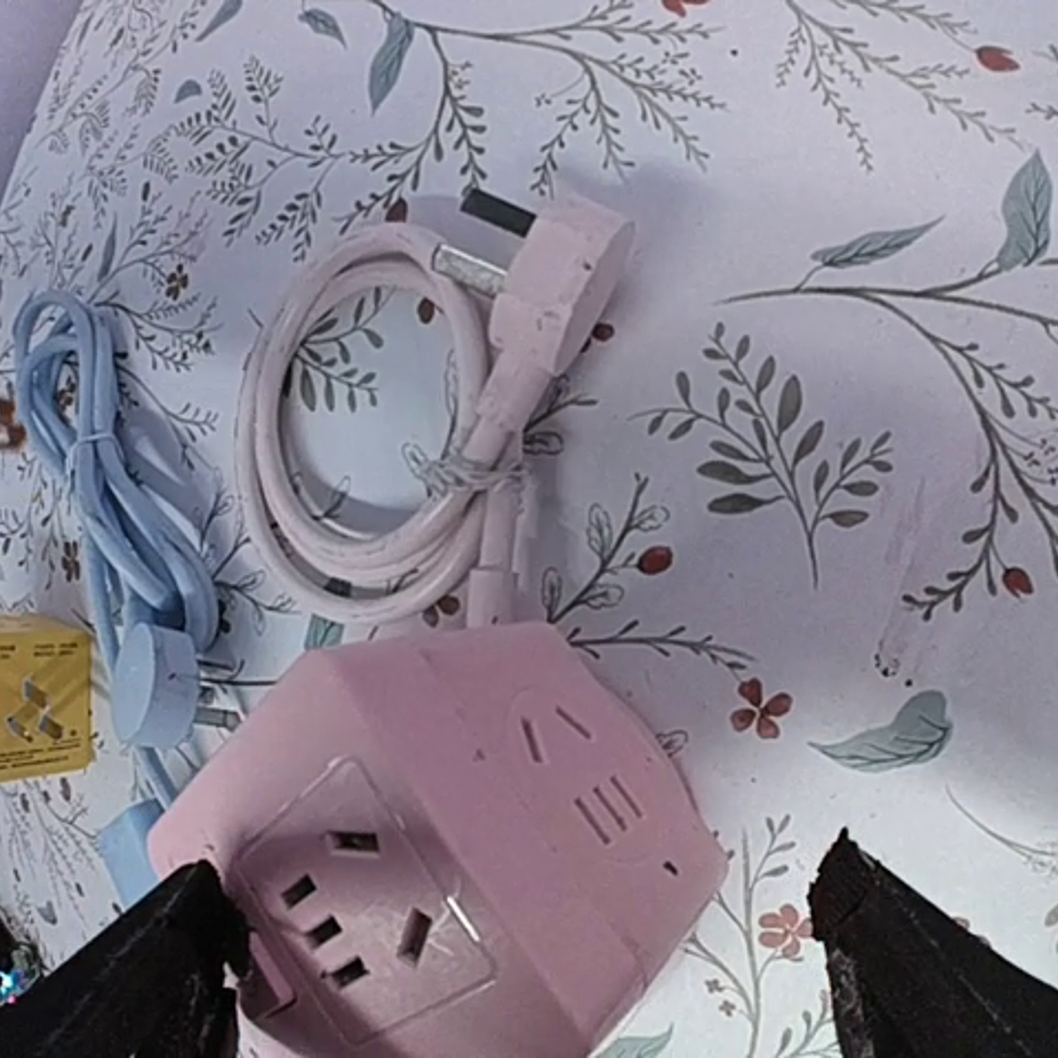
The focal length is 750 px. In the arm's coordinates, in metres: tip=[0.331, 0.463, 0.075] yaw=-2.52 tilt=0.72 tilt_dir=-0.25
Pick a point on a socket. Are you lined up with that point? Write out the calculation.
Socket: at (448, 884)
Going straight down, the gripper lands at: (525, 909)
Error right in the picture: about 0.000 m
Error up in the picture: about 0.011 m
Picture right, in the arm's axes = (cos(yaw), sin(yaw)) = (cos(-2.52), sin(-2.52)) = (-0.813, -0.582)
Picture up, in the arm's axes = (-sin(yaw), cos(yaw)) = (0.582, -0.813)
Move = error right * picture right + error up * picture up = 0.000 * (-0.813, -0.582) + 0.011 * (0.582, -0.813) = (0.006, -0.009) m
Target = tip + move = (0.331, 0.463) + (0.006, -0.009) = (0.337, 0.454) m
Distance to move = sqrt(0.006^2 + (-0.009)^2) = 0.011 m
Lined up (within 0.02 m)? 0.011 < 0.02, so yes
